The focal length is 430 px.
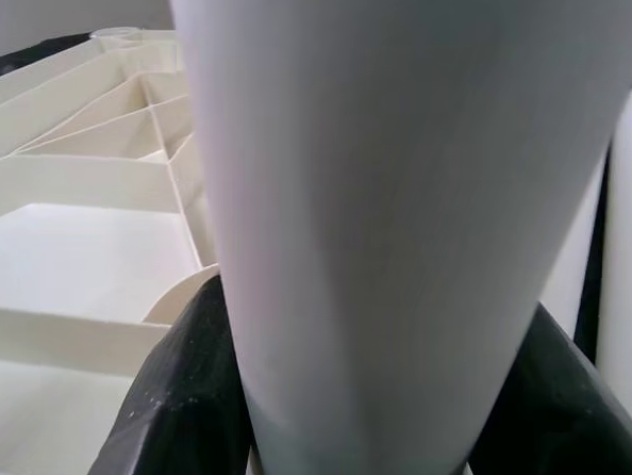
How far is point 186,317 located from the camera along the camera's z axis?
0.210 feet

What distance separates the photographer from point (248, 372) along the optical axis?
60 mm

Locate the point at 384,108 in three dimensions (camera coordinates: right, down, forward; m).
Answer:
(0.008, -0.015, 0.048)

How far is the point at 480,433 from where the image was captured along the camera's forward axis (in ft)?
0.200

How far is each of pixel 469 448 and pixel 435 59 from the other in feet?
0.171

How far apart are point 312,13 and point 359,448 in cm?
5.3

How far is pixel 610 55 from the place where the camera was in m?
0.045

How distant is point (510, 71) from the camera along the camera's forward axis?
0.045 metres

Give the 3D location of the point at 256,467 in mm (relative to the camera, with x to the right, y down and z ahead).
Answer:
(-9, 35, 67)

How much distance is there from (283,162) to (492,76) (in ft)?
0.084

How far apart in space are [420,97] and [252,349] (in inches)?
1.51

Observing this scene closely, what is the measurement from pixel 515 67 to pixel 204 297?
0.052 m

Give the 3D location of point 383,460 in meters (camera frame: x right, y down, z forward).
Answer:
(0.009, 0.029, 0.057)

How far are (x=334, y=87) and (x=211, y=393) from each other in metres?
0.041

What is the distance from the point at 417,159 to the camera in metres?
0.051

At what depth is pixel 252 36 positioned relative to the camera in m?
0.047

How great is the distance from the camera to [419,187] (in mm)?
52

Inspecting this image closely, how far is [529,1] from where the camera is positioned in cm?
4.1
